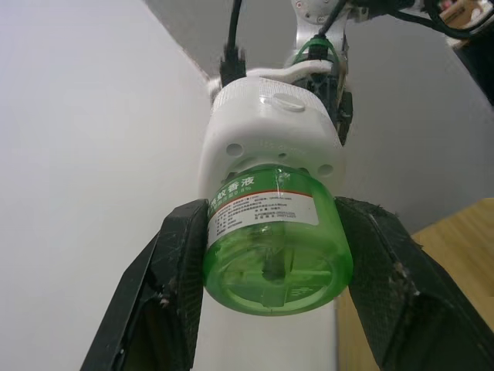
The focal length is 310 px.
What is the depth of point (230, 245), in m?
0.073
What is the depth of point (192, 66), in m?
0.615
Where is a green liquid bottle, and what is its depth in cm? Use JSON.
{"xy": [279, 258], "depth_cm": 7.5}
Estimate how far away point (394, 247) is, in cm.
6.5
